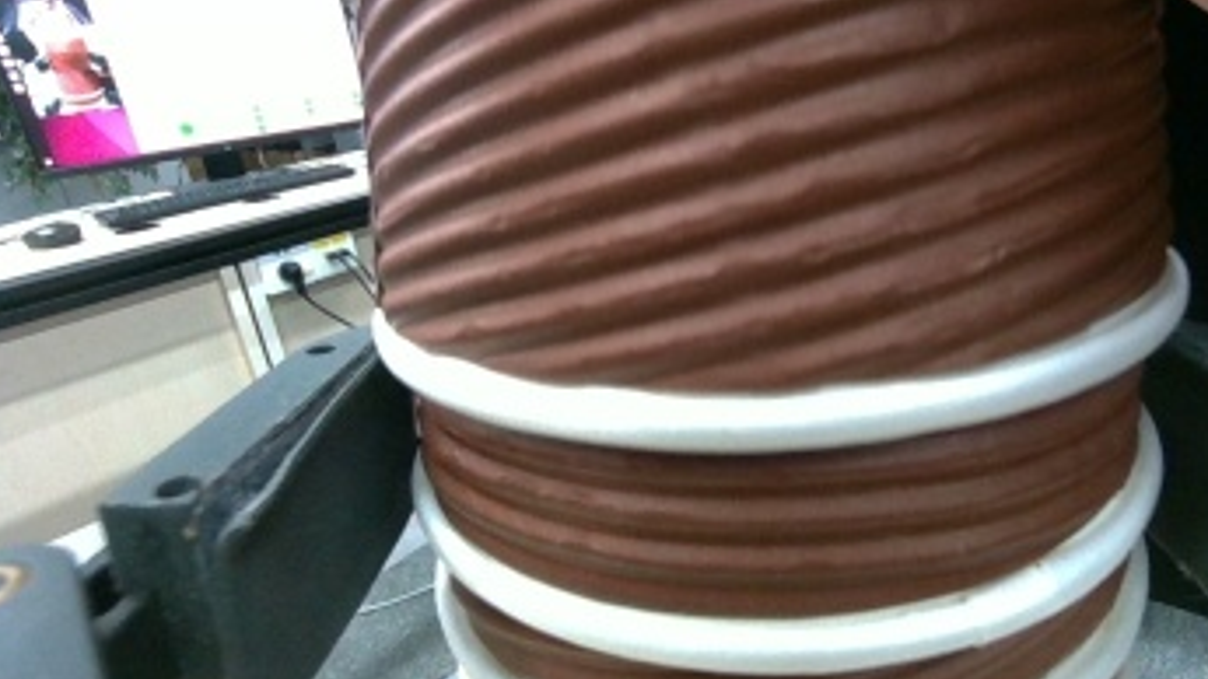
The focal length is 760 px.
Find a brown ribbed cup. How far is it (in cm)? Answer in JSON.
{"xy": [765, 141], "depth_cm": 4.6}
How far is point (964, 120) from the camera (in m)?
0.05
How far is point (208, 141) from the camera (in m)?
1.51
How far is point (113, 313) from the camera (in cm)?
117.0
